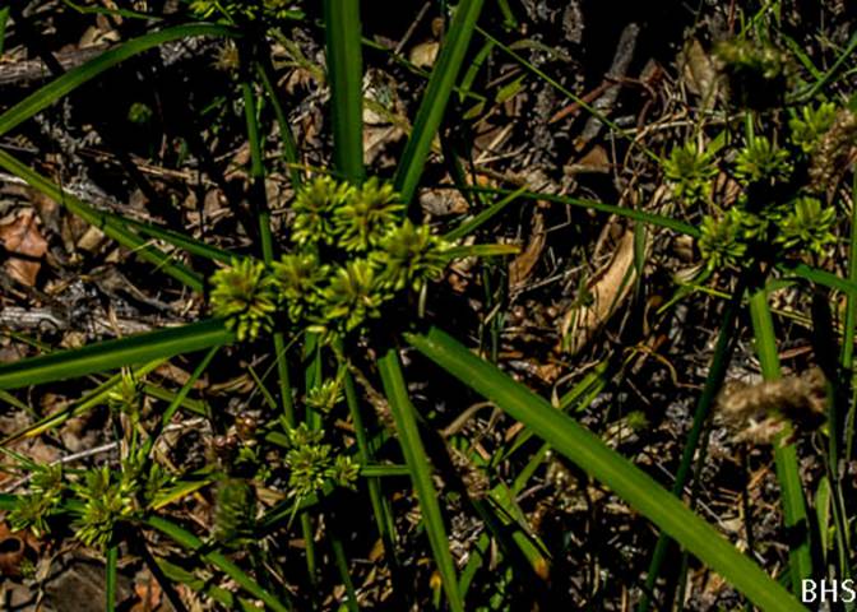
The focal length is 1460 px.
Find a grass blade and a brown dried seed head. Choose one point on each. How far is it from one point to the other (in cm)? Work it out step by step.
Grass blade: pixel (783, 450), depth ≈ 42.0 cm
Brown dried seed head: pixel (774, 404), depth ≈ 35.0 cm
Offset in the image plane ≈ 2.6 cm
Depth offset = 42.0 − 35.0 = 7.0 cm
Total distance = √(offset in the image plane² + depth offset²) = √(2.6² + 7.0²) = 7.5 cm
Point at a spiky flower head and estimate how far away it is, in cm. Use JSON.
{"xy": [102, 505], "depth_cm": 42.3}
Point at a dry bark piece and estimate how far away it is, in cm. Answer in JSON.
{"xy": [601, 297], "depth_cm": 56.3}
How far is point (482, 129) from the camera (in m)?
0.590
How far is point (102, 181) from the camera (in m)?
0.600
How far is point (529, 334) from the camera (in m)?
0.566
